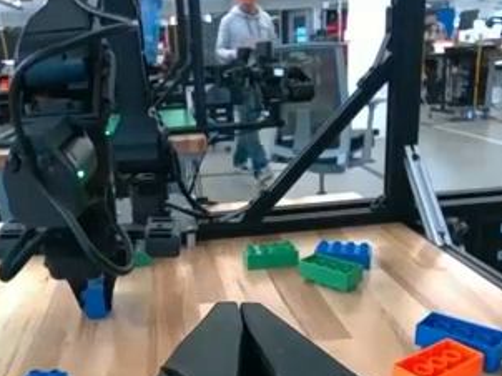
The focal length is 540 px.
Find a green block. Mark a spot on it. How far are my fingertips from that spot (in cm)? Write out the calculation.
Where the fingertips would meet: at (248, 330), depth ≈ 11.0 cm
Green block: at (329, 272), depth ≈ 57.5 cm
Ahead = object depth - fingertip depth = 57.5 - 11.0 = 46.5 cm
Right of the fingertips ≈ 13.0 cm
Down from the fingertips ≈ 1.9 cm
Straight-line distance = sqrt(ahead^2 + right^2 + down^2) = sqrt(46.5^2 + 13.0^2 + 1.9^2) = 48.3 cm
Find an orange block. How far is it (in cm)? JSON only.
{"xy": [439, 370], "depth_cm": 38.5}
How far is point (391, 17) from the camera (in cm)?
68.8
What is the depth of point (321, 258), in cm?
60.0
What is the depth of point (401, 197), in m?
0.761
